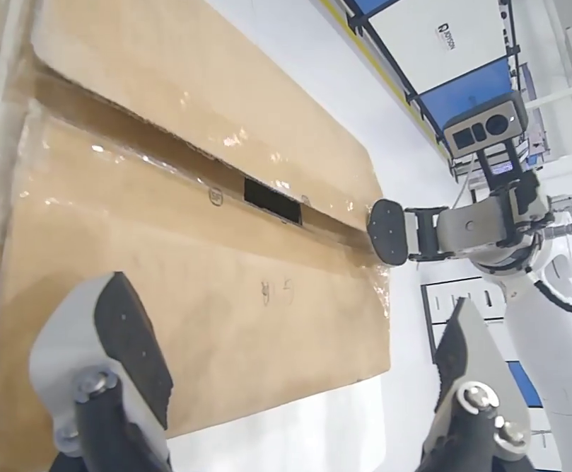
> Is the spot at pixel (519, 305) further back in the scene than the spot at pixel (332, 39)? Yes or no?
no
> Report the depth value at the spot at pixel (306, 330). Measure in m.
0.21 metres
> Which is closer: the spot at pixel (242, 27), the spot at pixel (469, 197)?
the spot at pixel (242, 27)
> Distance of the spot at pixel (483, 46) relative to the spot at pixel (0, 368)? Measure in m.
3.79 metres
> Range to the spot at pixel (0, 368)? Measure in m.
0.09 metres
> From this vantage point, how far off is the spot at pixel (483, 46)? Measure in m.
3.01 metres
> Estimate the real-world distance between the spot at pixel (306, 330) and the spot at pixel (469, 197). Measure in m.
5.48 metres
